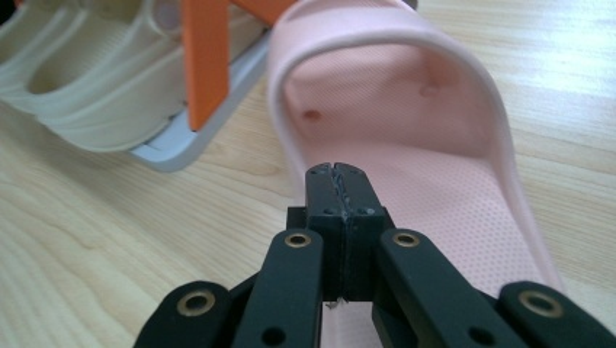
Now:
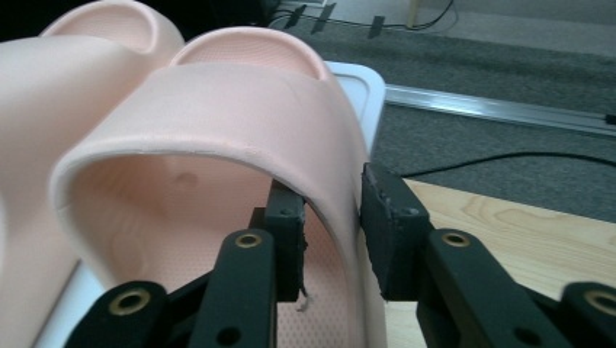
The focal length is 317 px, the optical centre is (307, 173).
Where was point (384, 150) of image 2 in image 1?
hidden
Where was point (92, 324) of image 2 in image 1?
on the gripper
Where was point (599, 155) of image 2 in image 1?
out of view
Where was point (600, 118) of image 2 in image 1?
out of view
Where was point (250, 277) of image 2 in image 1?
on the gripper
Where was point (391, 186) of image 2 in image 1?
on the gripper
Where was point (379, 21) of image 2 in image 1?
out of view
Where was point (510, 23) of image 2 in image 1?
out of view
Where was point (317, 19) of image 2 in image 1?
out of view
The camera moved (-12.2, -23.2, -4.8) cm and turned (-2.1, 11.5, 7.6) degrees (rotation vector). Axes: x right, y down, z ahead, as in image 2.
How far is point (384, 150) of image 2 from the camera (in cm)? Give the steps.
Match in image 1: hidden, so can't triangulate
Depth ≈ 108.9 cm
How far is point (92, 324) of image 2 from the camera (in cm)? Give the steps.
Match in image 1: it moves with the camera, so can't triangulate
Depth ≈ 5.2 cm
